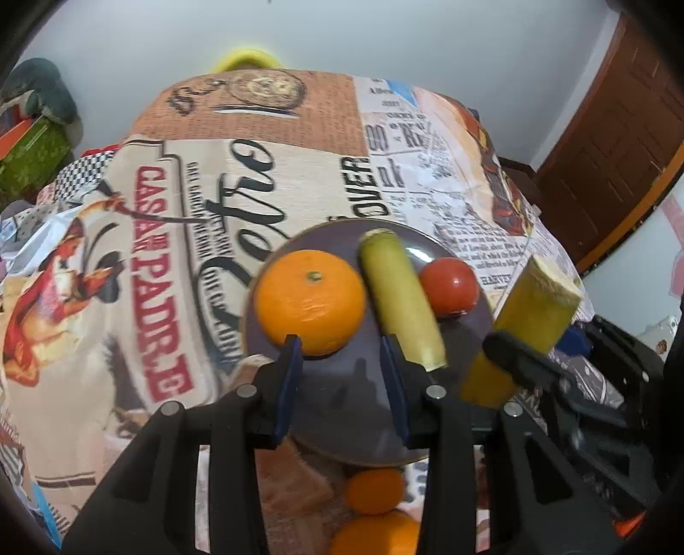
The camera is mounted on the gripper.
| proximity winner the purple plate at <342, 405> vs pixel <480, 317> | the purple plate at <342, 405> |
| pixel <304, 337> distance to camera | 141 mm |
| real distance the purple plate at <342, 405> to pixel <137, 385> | 146 mm |
